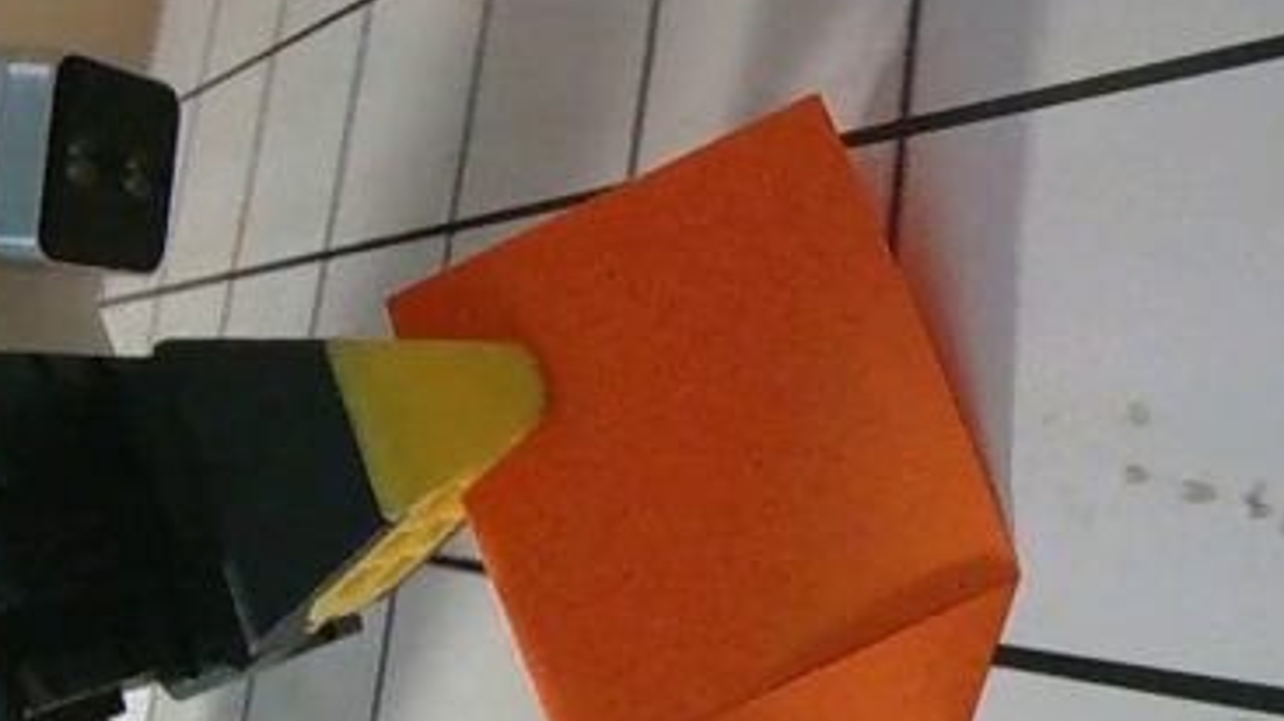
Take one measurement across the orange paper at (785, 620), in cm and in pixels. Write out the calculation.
Physical size ~ 9.3 cm
Edge pixels: (546, 711), (1004, 537)
Apparent size = sqrt((1004 - 546)**2 + (711 - 537)**2) = 490 px
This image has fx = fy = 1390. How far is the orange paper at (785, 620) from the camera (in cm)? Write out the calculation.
Distance from the camera = focal length * physical size / apparent size = 1390 * 9.3 / 490 = 26.4 cm
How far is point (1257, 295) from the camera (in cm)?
21.3
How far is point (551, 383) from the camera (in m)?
0.269
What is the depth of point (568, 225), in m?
0.272
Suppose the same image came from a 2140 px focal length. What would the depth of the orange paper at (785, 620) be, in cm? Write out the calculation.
Distance from the camera = focal length * physical size / apparent size = 2140 * 9.3 / 490 = 40.6 cm
